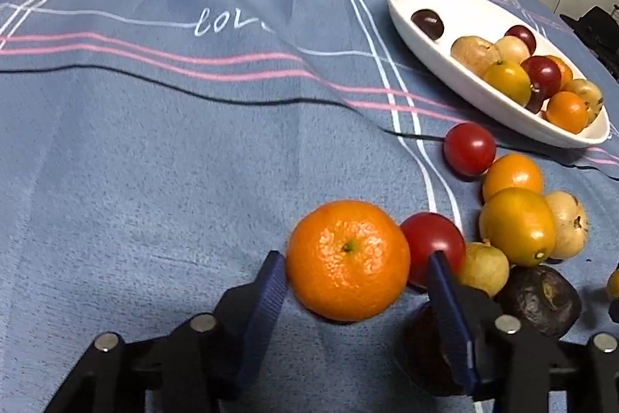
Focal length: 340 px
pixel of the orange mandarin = (348,260)
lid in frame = no
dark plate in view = no
